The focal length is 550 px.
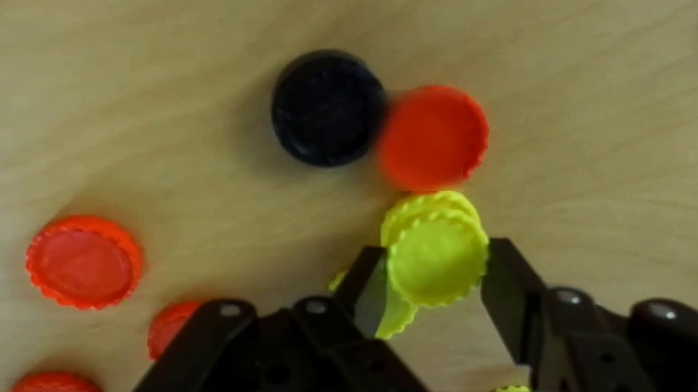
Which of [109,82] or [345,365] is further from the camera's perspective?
[109,82]

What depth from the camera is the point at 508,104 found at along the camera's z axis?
0.537 ft

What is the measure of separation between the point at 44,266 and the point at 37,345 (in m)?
0.040

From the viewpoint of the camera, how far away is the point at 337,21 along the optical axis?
0.143 metres

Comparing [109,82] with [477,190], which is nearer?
[109,82]

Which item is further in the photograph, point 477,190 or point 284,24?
point 477,190

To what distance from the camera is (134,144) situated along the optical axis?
152 mm

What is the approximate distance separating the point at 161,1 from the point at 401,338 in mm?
145

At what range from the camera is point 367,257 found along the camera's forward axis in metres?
0.156

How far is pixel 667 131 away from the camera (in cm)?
17.7

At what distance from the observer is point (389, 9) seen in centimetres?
14.4

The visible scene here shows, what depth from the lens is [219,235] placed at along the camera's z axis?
0.172m

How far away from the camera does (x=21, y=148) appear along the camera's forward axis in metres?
0.147

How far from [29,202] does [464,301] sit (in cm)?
15.0

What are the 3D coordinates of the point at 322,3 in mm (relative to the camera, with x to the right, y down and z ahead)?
(-7, -49, 140)

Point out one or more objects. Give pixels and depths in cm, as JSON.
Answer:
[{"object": "yellow chip", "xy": [440, 261], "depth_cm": 16.7}, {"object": "black chip", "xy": [327, 108], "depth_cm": 14.8}, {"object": "red chip", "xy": [435, 140], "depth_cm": 16.1}]

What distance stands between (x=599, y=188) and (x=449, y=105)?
67 millimetres

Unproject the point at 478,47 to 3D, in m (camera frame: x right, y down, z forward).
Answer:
(0.036, -0.041, 0.153)
